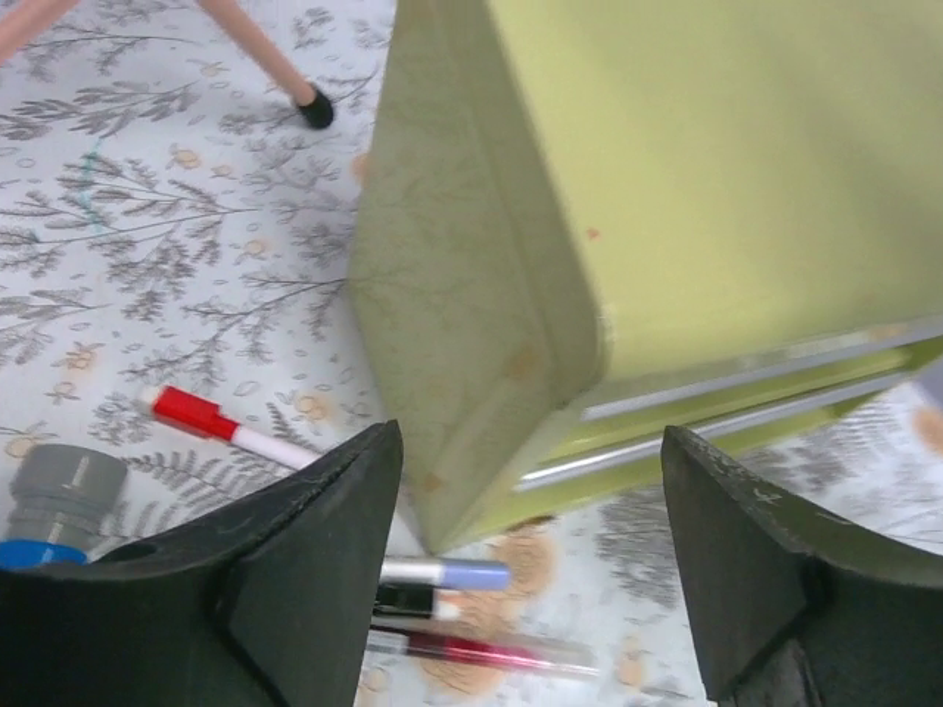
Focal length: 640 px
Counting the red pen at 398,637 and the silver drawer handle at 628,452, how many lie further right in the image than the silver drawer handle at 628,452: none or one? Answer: none
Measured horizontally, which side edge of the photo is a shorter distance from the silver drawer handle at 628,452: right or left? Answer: right
